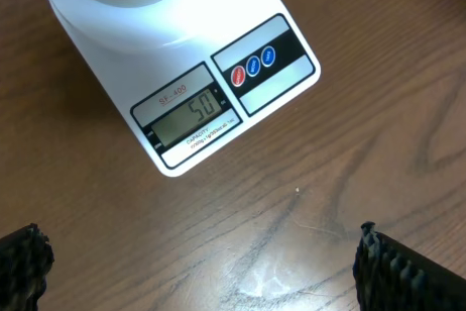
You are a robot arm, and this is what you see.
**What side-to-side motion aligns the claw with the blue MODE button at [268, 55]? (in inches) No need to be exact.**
2 in right.

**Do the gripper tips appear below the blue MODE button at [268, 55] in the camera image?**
Yes.

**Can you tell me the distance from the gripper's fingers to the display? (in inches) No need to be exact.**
6 in.

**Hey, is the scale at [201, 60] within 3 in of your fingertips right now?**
No.

